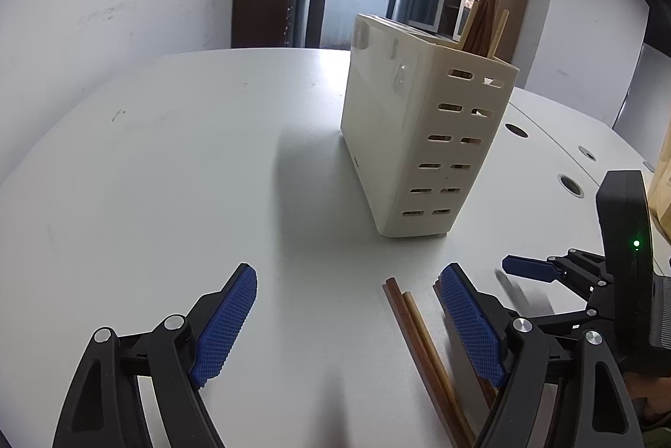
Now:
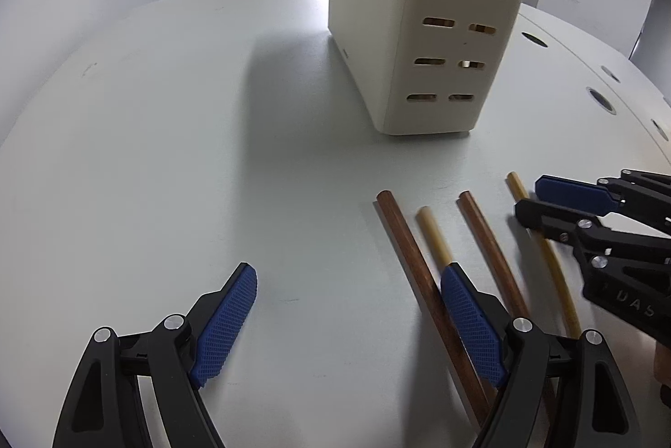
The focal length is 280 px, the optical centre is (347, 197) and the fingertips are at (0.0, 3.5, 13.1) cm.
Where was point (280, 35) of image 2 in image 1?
[301, 129]
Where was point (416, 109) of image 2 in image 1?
[409, 220]
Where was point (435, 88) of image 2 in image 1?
[423, 207]
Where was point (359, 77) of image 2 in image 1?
[367, 185]
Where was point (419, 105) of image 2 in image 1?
[411, 217]
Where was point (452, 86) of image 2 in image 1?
[435, 204]
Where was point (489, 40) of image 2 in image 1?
[465, 173]
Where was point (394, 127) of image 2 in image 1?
[392, 232]
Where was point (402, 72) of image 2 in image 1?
[401, 198]
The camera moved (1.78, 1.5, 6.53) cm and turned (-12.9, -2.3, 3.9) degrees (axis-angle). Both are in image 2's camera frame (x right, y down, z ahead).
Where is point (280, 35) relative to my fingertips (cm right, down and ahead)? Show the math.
Same point in image 1: (301, 129)
Lens distortion: too large to triangulate
Estimated depth ~ 25.8 cm
Right of the camera ~ -7.3 cm
Down from the camera ~ -17.4 cm
From the fingertips = (right, down, depth) - fingertips = (-7.3, -17.4, 25.8) - (0.0, 3.5, 13.1) = (-7.3, -20.9, 12.7) cm
Would the fingertips close on that exact spot? no
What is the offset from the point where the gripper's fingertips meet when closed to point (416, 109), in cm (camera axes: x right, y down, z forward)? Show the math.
Same point in image 1: (409, 220)
Lens distortion: too large to triangulate
Estimated depth ~ 14.5 cm
Right of the camera ~ 3.8 cm
Down from the camera ~ -4.8 cm
From the fingertips = (right, down, depth) - fingertips = (3.8, -4.8, 14.5) - (0.0, 3.5, 13.1) = (3.8, -8.3, 1.4) cm
Would the fingertips close on that exact spot? no
